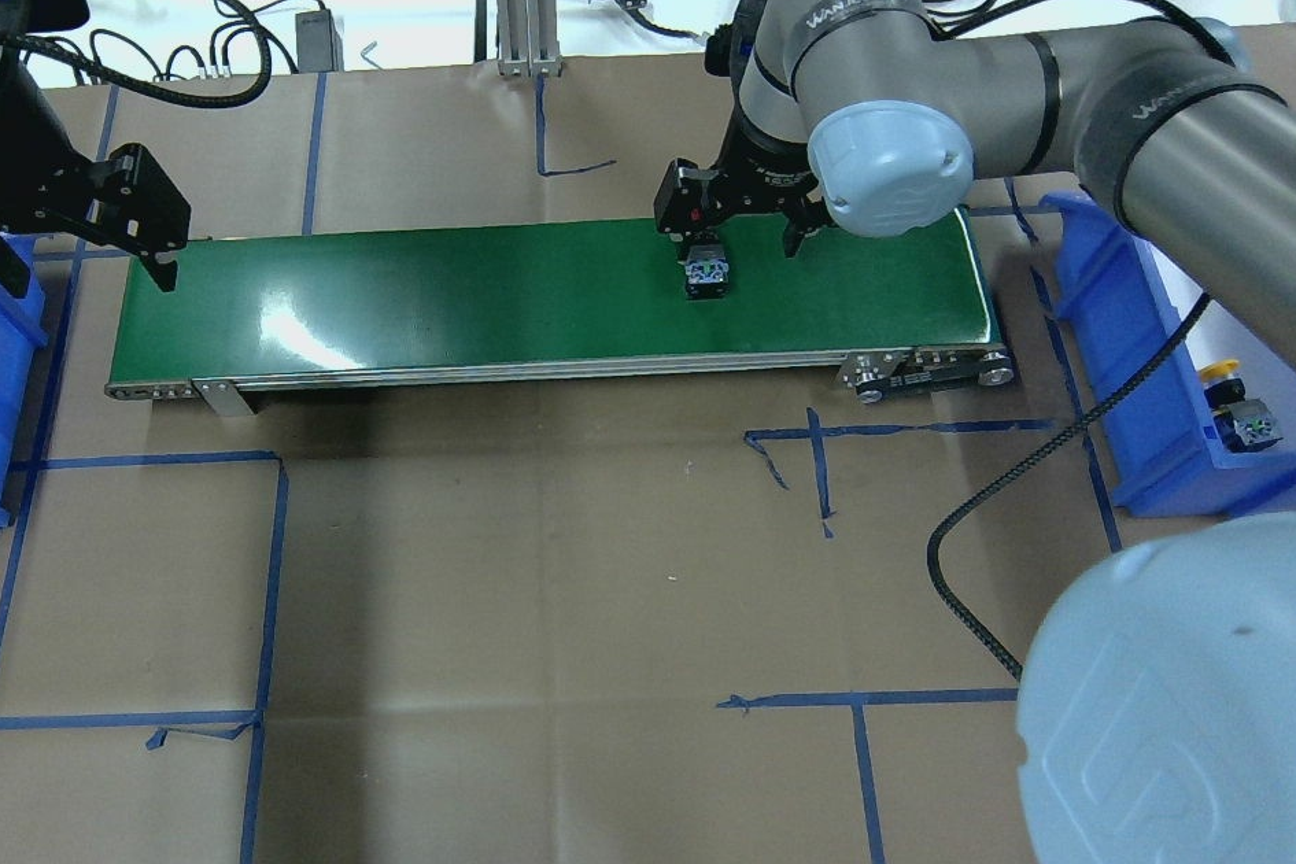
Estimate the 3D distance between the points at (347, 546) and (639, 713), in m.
0.29
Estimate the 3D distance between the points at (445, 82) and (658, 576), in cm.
61.9
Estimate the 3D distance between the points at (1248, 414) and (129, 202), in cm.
86.7
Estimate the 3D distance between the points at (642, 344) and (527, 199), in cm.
25.5
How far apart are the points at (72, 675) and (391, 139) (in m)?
0.63
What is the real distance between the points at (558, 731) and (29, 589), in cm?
48.9
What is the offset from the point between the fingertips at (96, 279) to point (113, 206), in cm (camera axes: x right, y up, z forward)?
3.6, 2.9, -6.0
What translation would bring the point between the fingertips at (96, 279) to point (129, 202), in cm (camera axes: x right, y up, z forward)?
5.5, 2.4, -8.5
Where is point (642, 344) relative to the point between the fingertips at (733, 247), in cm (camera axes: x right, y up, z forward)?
-7.4, -8.0, 2.6
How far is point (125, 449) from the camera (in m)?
0.91
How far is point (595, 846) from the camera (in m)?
0.74
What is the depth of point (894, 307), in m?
0.84
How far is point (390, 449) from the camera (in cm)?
89.4
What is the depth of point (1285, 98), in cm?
100.3
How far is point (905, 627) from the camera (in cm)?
79.8
